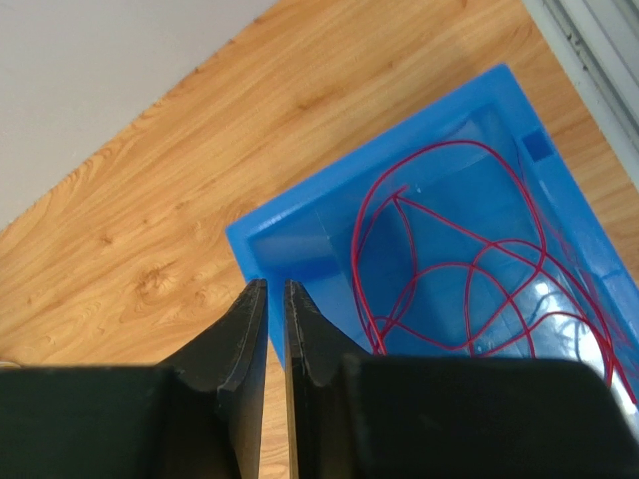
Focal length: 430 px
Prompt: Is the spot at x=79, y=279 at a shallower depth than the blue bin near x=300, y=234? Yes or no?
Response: no

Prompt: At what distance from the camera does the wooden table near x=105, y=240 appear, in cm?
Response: about 41.7 centimetres

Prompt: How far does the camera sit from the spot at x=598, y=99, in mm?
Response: about 284 millimetres

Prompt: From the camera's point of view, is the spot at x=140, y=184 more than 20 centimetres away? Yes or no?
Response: yes

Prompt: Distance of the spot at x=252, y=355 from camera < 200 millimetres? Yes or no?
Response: yes

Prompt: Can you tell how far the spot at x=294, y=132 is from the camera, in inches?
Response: about 13.2 inches

